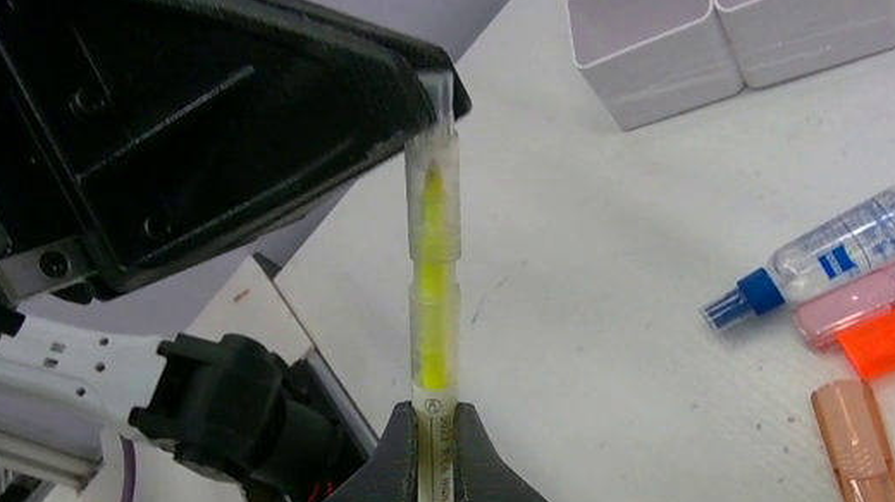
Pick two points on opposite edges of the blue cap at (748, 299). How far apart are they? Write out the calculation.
Real size ≈ 3.8 cm
Edges: (711, 324), (773, 283)
Apparent size = √((773 − 711)² + (324 − 283)²) = 74 px
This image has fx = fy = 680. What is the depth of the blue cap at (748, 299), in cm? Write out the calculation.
Distance = focal length × real size ÷ apparent size = 680 × 3.8 ÷ 74 = 34.9 cm
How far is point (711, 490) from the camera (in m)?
0.350
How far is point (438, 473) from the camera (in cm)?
13.0
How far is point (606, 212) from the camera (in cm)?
48.0
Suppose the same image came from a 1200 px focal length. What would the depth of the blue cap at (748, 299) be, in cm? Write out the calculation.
Distance = focal length × real size ÷ apparent size = 1200 × 3.8 ÷ 74 = 61.6 cm
